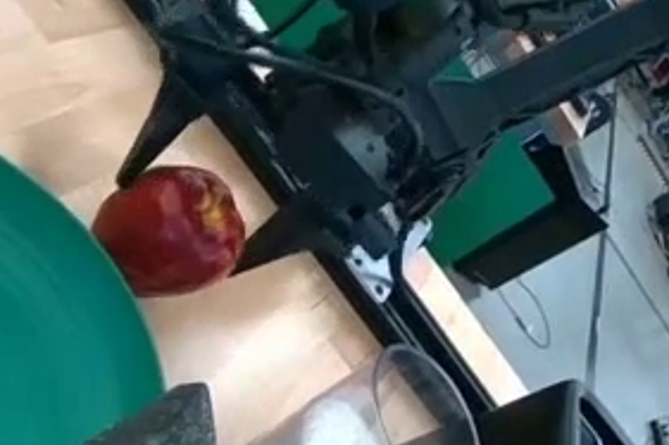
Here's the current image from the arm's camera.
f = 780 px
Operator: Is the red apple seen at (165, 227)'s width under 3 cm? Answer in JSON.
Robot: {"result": false}
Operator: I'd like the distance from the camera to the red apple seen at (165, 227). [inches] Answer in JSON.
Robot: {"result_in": 16.1}
